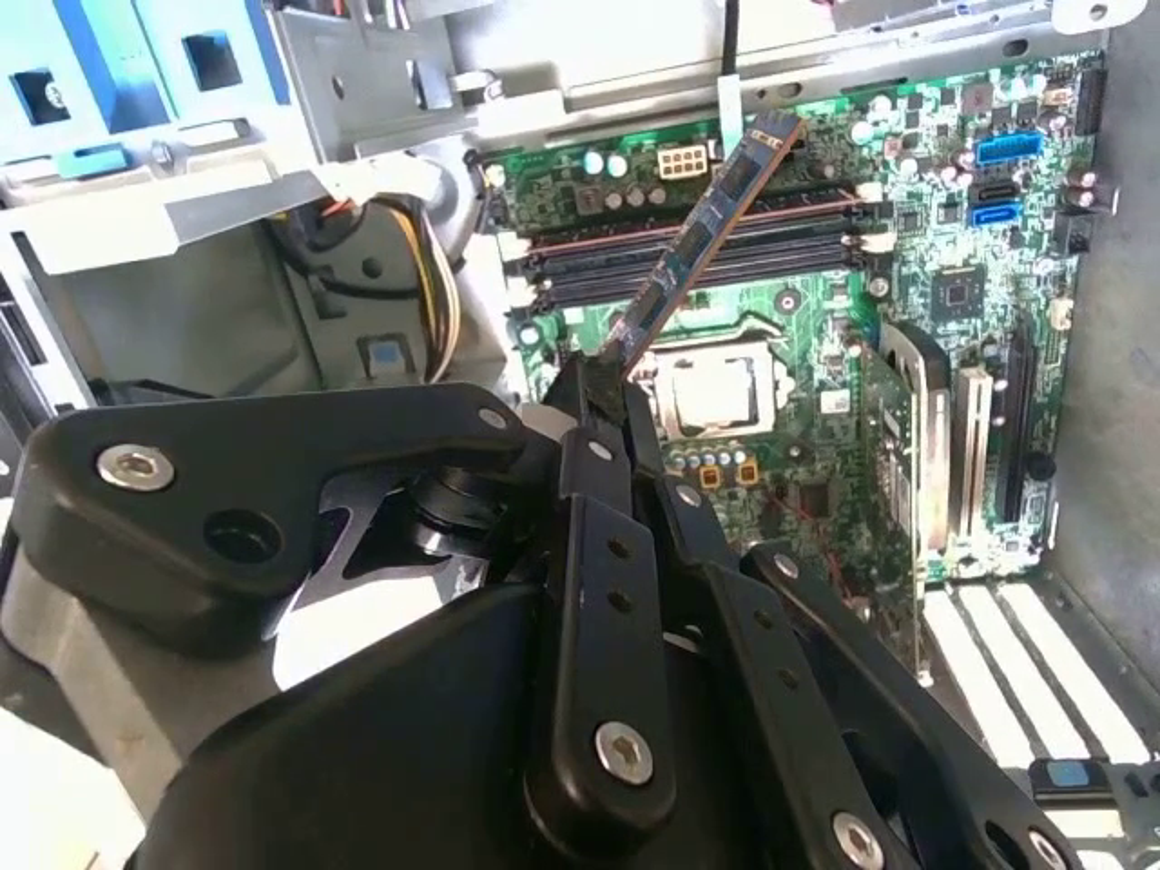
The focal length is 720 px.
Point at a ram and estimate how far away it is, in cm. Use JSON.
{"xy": [709, 216], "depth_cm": 15.6}
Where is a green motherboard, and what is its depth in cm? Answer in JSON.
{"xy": [943, 289], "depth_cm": 31.0}
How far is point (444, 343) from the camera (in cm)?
33.4
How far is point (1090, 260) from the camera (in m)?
0.295
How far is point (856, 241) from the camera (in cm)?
29.5
